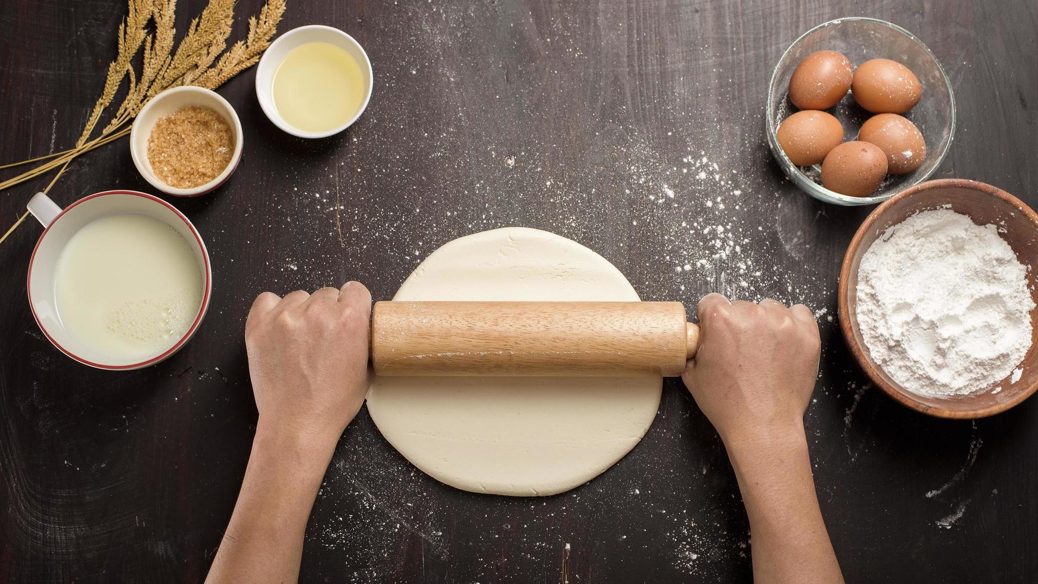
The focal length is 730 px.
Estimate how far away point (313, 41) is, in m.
0.597
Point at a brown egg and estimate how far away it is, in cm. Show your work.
Location: (885, 86)
Endpoints: (854, 80), (922, 93)
Size in the image = √((922 - 854)² + (93 - 80)²) = 69 px
Real size ≈ 5.4 cm
Distance from the camera = focal length · real size / size in the image = 730 · 5.4 / 69 = 57.1 cm
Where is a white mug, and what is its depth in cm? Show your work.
Location: (61, 236)
Endpoints: (43, 330), (157, 197)
Size in the image = √((157 - 43)² + (330 - 197)²) = 175 px
Real size ≈ 13.1 cm
Distance from the camera = focal length · real size / size in the image = 730 · 13.1 / 175 = 54.6 cm
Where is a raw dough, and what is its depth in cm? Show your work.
Location: (515, 407)
Endpoints: (509, 493), (521, 227)
Size in the image = √((521 - 509)² + (493 - 227)²) = 266 px
Real size ≈ 20.9 cm
Distance from the camera = focal length · real size / size in the image = 730 · 20.9 / 266 = 57.4 cm
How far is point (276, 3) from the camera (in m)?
0.604
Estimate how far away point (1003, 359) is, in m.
0.538
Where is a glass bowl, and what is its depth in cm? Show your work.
Location: (851, 113)
Endpoints: (768, 99), (953, 101)
Size in the image = √((953 - 768)² + (101 - 99)²) = 185 px
Real size ≈ 15.0 cm
Distance from the camera = focal length · real size / size in the image = 730 · 15.0 / 185 = 59.2 cm
